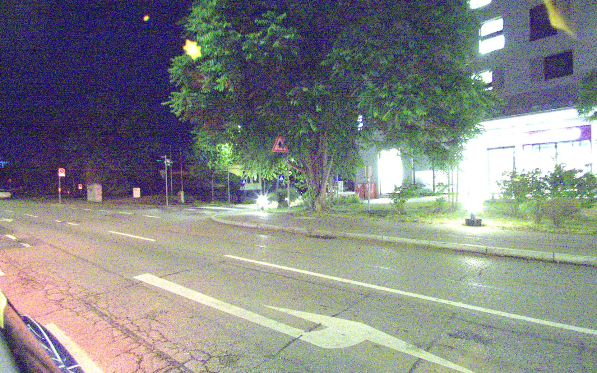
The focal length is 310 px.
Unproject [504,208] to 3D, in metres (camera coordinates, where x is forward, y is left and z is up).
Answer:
(12.05, -8.18, -0.88)

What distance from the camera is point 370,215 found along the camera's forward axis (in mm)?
11631

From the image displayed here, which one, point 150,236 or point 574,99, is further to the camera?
point 574,99

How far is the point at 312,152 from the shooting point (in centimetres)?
1319

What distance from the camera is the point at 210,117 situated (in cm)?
1162

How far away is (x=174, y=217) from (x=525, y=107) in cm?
1776

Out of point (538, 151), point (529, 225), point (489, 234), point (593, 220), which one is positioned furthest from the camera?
point (538, 151)

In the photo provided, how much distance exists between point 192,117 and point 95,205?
63.9 ft

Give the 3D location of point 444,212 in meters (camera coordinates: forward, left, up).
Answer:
(11.29, -5.49, -0.95)

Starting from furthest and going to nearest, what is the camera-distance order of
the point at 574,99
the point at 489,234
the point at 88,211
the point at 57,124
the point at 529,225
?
the point at 57,124
the point at 88,211
the point at 574,99
the point at 529,225
the point at 489,234

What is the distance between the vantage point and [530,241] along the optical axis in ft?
21.4

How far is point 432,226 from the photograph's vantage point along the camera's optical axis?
28.3 feet

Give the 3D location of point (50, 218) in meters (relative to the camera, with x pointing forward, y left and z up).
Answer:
(15.90, 12.47, -1.63)

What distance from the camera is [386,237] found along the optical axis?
754 centimetres

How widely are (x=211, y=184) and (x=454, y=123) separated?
31469 mm

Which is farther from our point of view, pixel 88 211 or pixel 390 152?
pixel 88 211

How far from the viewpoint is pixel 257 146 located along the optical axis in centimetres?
1254

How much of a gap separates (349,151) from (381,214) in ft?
9.92

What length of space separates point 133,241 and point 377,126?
10477 mm

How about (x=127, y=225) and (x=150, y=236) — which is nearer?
(x=150, y=236)

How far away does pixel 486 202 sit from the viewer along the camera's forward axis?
14.5 m

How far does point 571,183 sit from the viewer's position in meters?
9.15

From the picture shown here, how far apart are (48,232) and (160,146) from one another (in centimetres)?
2360
